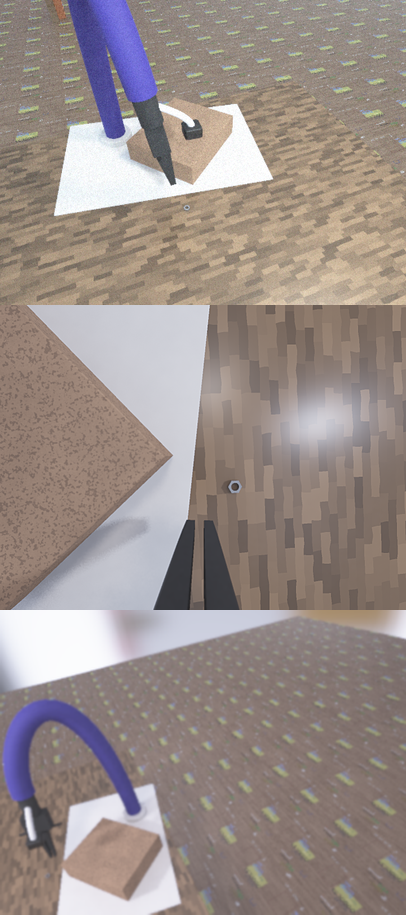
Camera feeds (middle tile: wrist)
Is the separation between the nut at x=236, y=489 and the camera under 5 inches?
nope
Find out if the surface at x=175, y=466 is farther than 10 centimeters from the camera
yep
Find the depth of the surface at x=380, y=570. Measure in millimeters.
approx. 204 millimeters
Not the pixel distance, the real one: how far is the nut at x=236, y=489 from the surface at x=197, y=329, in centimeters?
approx. 17.3 centimeters
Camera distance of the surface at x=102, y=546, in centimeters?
approx. 17.4 centimeters
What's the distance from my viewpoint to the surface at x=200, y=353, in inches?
approx. 7.0 inches
